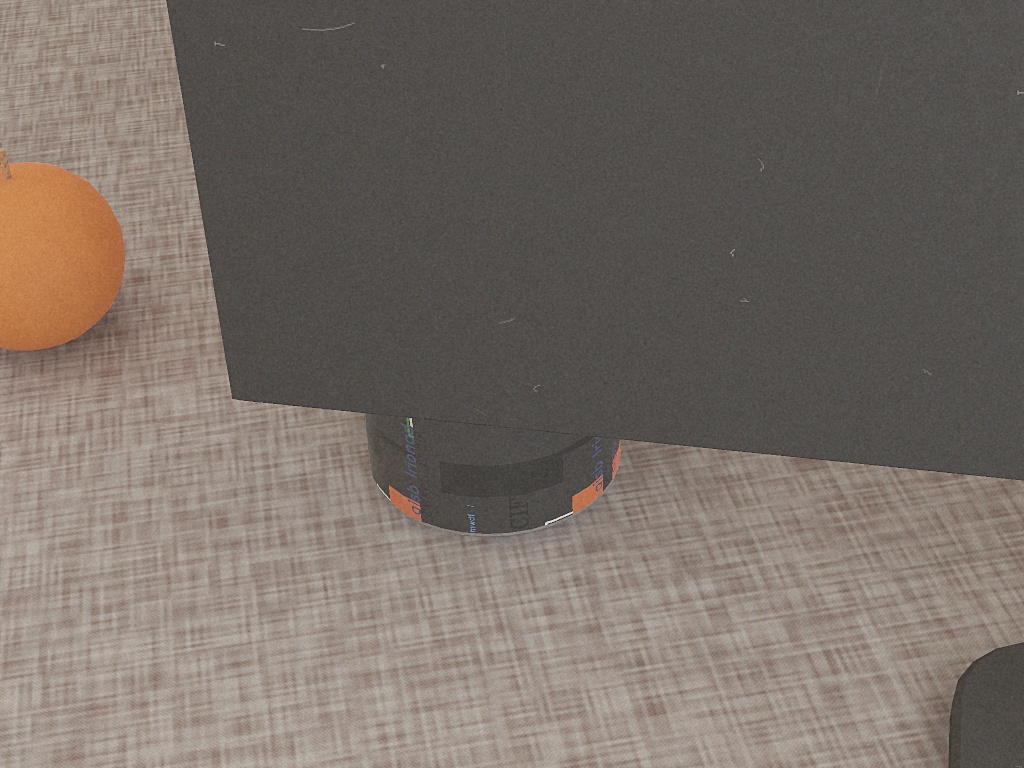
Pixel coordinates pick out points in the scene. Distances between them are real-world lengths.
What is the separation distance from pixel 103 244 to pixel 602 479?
0.18m

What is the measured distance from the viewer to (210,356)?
1.884ft

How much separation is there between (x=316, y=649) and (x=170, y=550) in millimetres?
61

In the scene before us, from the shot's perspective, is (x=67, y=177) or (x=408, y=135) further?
(x=67, y=177)

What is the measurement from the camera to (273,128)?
0.977 ft

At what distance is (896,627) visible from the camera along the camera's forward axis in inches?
18.19

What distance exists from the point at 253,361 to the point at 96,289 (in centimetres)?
24.8

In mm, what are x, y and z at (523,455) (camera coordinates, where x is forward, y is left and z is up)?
(475, -3, -19)

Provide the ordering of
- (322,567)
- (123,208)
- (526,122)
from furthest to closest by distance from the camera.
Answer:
(123,208)
(322,567)
(526,122)

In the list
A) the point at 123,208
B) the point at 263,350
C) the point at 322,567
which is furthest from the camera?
the point at 123,208

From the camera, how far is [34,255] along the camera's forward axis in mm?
544

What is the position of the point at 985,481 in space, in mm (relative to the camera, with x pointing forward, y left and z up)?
(508, -137, -28)

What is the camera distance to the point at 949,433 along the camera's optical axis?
30.5cm

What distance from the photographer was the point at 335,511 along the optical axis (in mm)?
509

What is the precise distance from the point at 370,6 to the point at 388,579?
9.22 inches

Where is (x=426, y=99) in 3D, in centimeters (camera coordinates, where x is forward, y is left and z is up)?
(28.8, 1.4, 4.7)

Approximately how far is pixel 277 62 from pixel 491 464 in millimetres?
203

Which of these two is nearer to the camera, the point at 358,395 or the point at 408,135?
the point at 408,135

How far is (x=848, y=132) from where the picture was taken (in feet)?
0.90

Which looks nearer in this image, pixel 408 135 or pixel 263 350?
pixel 408 135

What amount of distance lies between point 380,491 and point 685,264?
8.97 inches

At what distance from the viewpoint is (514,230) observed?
299mm

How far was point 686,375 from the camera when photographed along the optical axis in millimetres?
310
